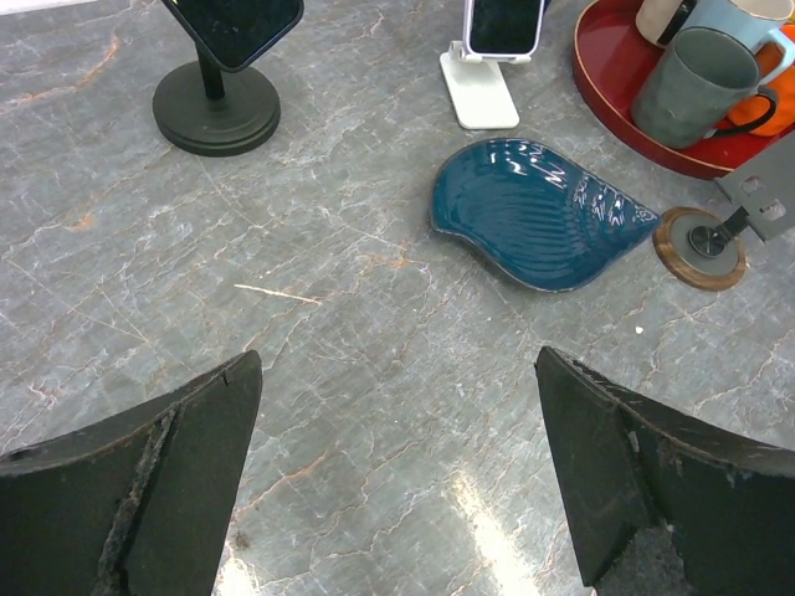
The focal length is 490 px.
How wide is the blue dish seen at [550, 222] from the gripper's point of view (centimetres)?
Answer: roughly 17 cm
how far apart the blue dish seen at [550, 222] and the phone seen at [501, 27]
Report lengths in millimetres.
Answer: roughly 191 mm
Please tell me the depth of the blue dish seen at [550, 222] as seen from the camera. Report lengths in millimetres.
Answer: roughly 447 mm
